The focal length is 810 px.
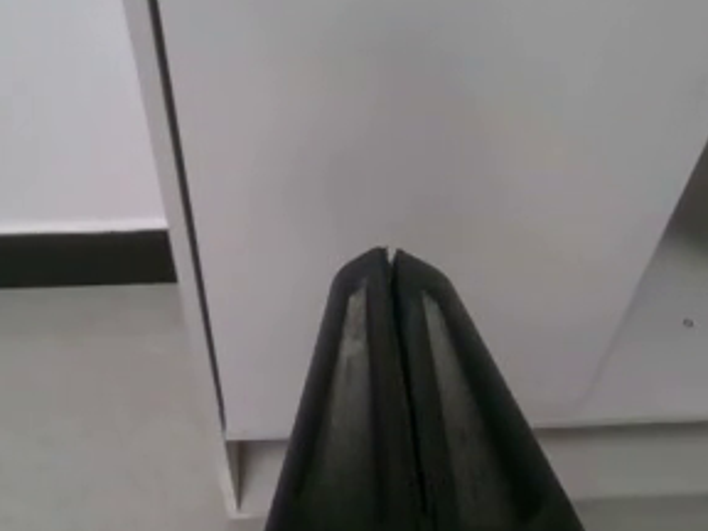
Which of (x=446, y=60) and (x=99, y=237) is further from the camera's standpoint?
(x=99, y=237)

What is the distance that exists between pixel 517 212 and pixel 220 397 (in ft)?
0.625

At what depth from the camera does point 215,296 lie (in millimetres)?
368

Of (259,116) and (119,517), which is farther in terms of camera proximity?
(119,517)

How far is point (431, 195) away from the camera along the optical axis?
0.336 meters

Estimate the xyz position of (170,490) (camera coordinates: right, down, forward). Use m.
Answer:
(-0.133, 0.162, 0.566)

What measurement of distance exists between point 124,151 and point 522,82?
0.362 metres

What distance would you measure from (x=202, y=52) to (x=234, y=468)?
0.292 m

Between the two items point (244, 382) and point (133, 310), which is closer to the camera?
point (244, 382)

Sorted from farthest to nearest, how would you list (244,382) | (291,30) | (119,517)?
(119,517)
(244,382)
(291,30)

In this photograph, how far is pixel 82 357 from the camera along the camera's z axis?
2.045ft

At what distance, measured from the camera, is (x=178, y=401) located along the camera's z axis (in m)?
0.607

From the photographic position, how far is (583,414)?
487mm

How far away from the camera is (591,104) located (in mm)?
310

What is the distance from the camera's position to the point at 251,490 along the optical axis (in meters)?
0.551

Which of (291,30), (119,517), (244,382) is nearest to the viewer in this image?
(291,30)

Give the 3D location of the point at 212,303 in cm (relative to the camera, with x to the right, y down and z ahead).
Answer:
(-6.7, 1.8, 37.1)

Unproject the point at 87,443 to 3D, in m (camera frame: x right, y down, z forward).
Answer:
(-0.200, 0.132, 0.583)

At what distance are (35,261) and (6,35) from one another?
19.1cm

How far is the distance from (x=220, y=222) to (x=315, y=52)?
8.8 cm

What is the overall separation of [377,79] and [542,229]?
112 mm

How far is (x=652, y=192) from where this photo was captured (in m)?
0.348

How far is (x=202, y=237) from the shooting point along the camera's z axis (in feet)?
1.112
